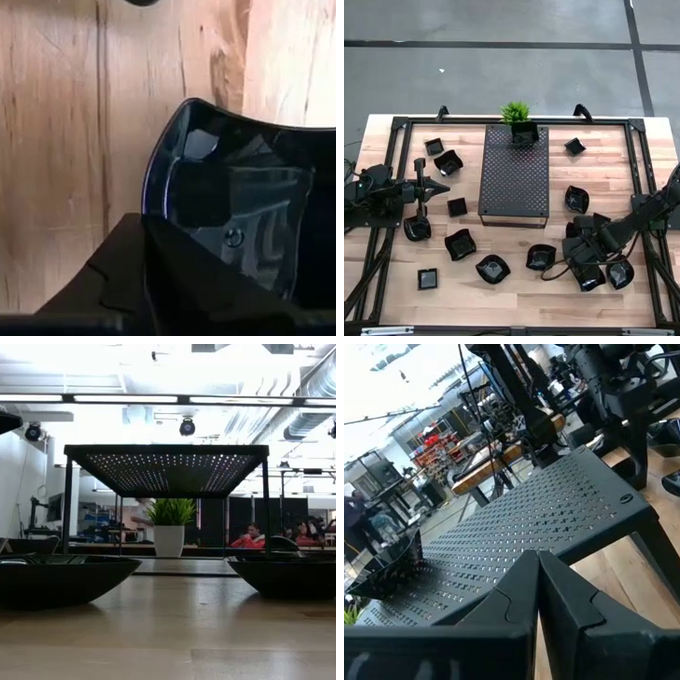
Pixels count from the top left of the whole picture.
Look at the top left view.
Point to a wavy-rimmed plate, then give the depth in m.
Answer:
[296,221], 0.138 m

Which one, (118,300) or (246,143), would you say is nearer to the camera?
(118,300)

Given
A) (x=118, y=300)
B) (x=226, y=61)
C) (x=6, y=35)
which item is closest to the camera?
(x=118, y=300)

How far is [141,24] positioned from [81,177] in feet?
0.173

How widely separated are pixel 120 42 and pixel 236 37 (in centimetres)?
3.9

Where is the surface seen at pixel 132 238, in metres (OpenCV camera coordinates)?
(-0.008, 0.016, 0.087)

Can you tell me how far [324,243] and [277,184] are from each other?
0.026 metres

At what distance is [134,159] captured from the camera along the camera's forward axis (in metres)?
0.131

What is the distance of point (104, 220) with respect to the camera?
0.131 meters

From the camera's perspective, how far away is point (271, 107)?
14.1 centimetres

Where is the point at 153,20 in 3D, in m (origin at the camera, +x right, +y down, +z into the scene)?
(-0.005, -0.047, 0.126)

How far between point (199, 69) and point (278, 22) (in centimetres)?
3.2

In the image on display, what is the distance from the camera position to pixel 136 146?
13.1 centimetres

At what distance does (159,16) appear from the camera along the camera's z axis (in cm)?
12.6

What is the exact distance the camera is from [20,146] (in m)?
0.121

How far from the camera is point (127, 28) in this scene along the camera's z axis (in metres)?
0.124

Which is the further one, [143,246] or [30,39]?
[30,39]

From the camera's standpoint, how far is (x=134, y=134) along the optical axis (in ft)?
0.427
